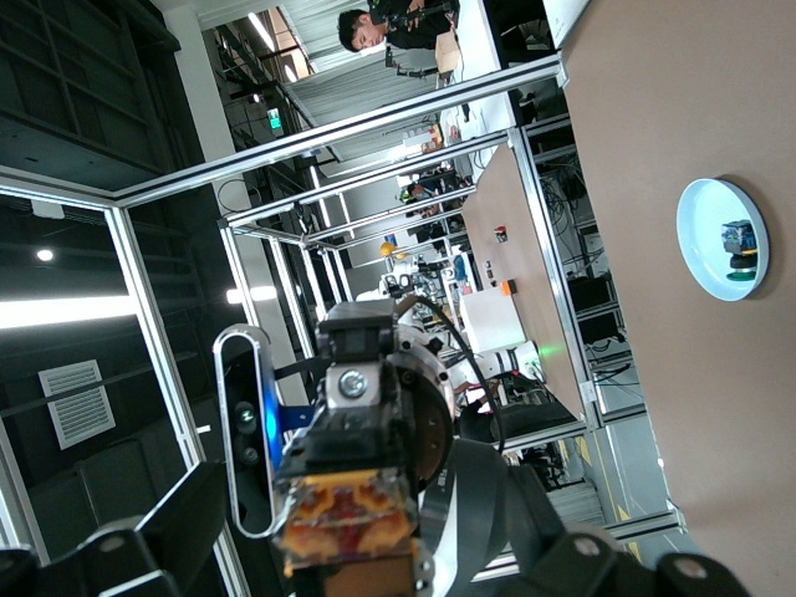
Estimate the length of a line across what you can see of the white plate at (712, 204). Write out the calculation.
True span ≈ 17.9 cm
Edge pixels: (722, 180), (722, 299)
Span in the image = 299 − 180 = 119 px
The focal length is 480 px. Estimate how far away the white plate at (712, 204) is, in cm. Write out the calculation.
Distance = focal length × true span ÷ span in the image = 480 × 17.9 ÷ 119 = 72.2 cm
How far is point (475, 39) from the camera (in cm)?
202.9
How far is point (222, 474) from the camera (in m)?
0.15
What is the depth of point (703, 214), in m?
0.73
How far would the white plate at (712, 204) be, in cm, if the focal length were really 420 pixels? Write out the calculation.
Distance = focal length × true span ÷ span in the image = 420 × 17.9 ÷ 119 = 63.2 cm
